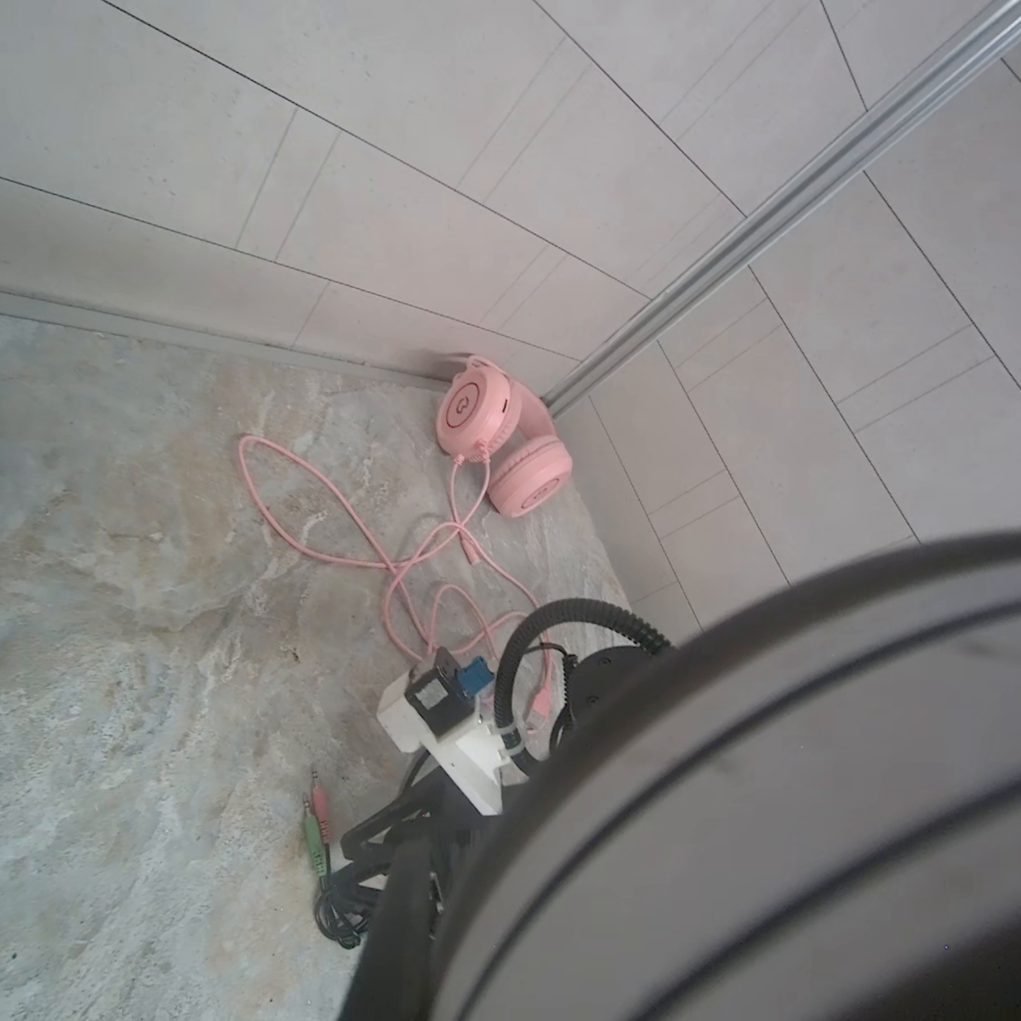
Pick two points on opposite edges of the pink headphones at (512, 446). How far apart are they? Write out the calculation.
Real span ≈ 16.5 cm
Edges: (453, 380), (552, 492)
Span in pixels = √((552 − 453)² + (492 − 380)²) = 149 px
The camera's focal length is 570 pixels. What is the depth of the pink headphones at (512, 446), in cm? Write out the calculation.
Distance from the camera = focal length × real span / span in pixels = 570 × 16.5 / 149 = 63.1 cm
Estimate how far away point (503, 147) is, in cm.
49.0
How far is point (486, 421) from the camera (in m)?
0.601
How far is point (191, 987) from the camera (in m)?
0.312
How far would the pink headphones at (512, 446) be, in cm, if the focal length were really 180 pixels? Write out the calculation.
Distance from the camera = focal length × real span / span in pixels = 180 × 16.5 / 149 = 19.9 cm
